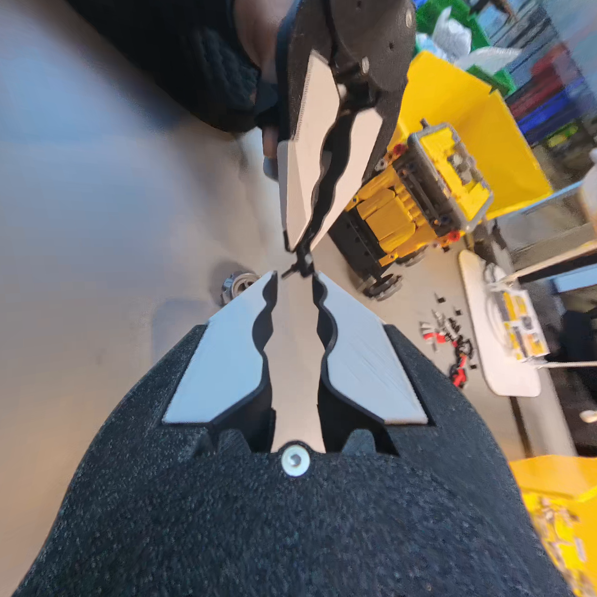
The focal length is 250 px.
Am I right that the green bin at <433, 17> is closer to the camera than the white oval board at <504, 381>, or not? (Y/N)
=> N
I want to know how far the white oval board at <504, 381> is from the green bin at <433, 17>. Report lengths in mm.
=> 740
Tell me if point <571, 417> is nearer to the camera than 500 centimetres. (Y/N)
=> Y
